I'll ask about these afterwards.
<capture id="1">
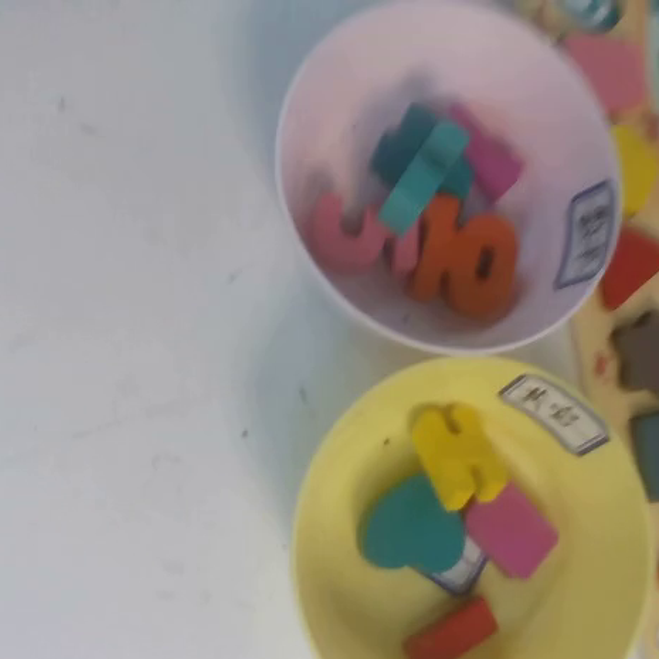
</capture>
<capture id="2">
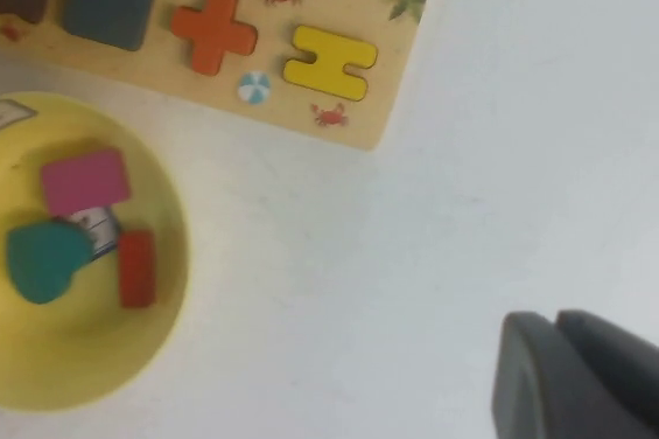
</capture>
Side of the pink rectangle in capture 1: right.
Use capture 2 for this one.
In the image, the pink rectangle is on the left.
